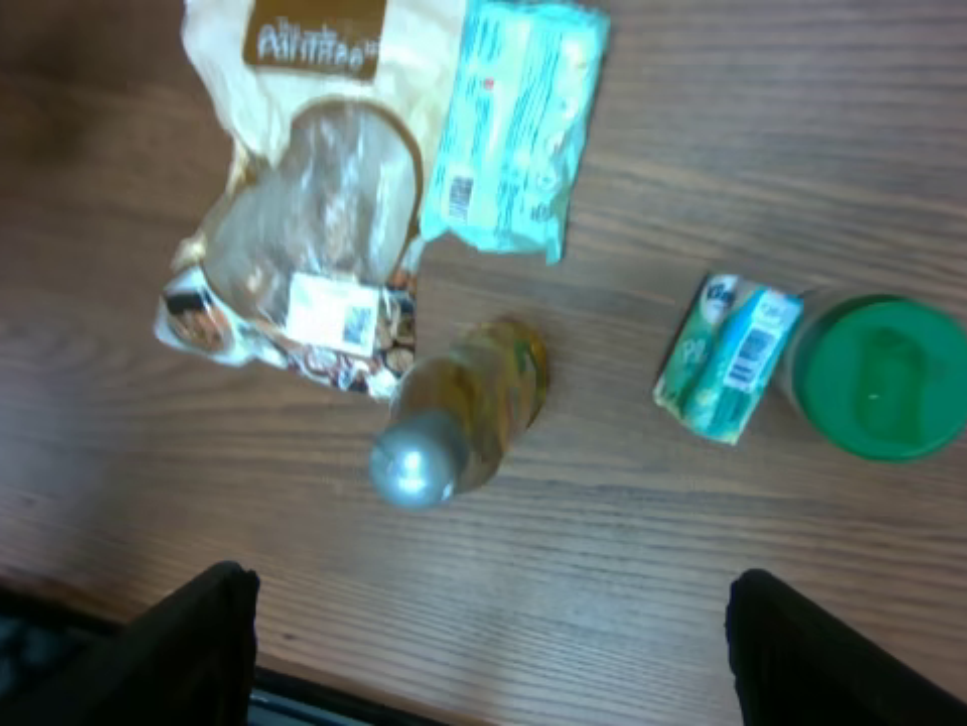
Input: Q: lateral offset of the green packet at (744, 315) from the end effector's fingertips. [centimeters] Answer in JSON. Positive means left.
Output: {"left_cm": -10.5}
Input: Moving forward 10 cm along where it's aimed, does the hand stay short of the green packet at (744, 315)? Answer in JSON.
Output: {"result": true}
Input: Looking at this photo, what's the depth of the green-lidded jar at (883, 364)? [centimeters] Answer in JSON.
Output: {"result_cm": 25.5}
